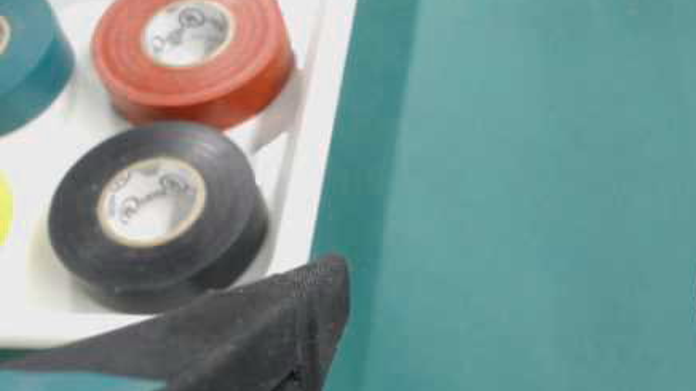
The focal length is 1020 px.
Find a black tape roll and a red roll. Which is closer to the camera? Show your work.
Black tape roll: pixel (157, 214), depth ~ 37.0 cm
Red roll: pixel (193, 45), depth ~ 41.7 cm
Depths: 37.0 < 41.7
Closer: black tape roll
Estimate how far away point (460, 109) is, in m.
0.40
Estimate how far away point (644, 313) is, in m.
0.34
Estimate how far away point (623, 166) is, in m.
0.38
